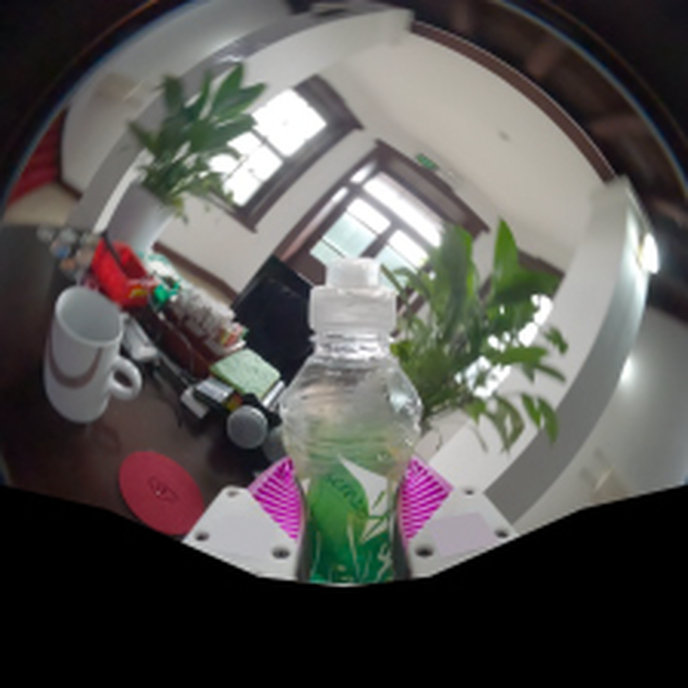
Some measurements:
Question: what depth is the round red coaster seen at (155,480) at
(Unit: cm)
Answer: 17.5 cm from the camera.

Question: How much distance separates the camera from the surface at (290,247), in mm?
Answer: The depth is 3070 mm.

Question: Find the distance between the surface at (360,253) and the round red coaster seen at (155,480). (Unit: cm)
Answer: Roughly 333.0 cm.

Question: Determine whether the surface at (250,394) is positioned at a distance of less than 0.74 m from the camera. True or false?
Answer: True

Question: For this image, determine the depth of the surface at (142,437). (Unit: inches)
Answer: Maybe 8.1 in.

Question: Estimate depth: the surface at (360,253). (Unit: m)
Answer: 3.241 m, roughly.

